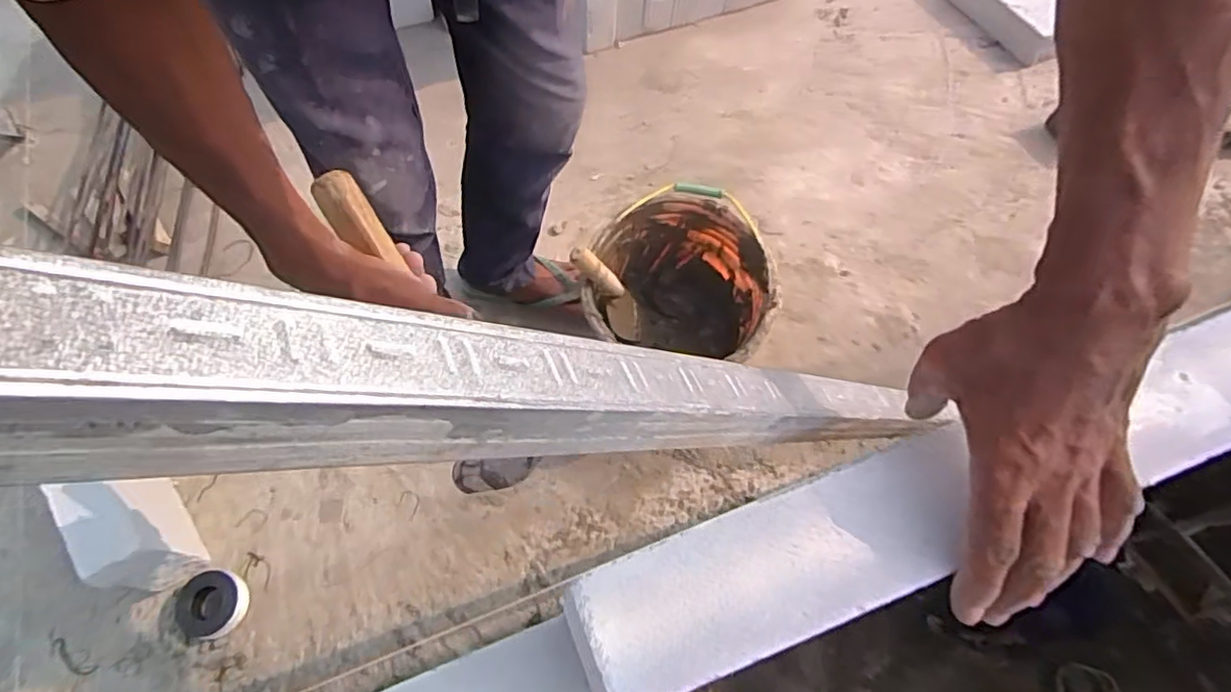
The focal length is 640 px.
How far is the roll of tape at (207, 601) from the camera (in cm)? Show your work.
Edge pixels: (174, 605), (249, 605)
True size ~ 10.8 cm
Apparent size = 249 - 174 = 75 px
Depth = focal length * true size / apparent size = 640 * 10.8 / 75 = 92.2 cm
